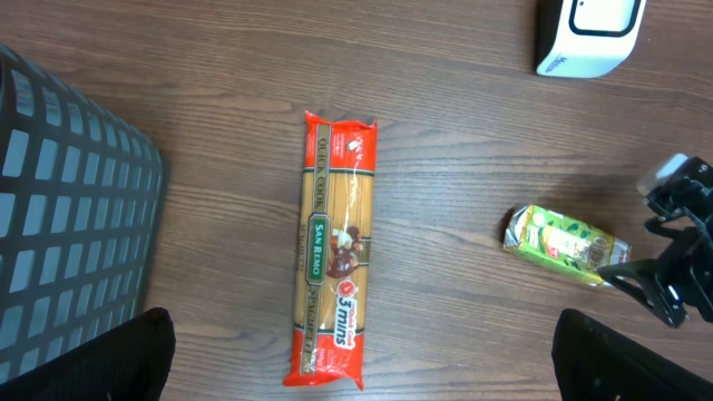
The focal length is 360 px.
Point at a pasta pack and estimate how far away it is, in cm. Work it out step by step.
Location: (340, 155)
Edges: (298, 249), (369, 253)
Size in pixels = √((369 - 298)² + (253 - 249)²) = 71 px
Real size ≈ 8.1 cm
Depth = focal length × real size / size in pixels = 360 × 8.1 / 71 = 41.1 cm
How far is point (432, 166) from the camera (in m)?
0.447
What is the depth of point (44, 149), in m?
0.234
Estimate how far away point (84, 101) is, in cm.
28.4
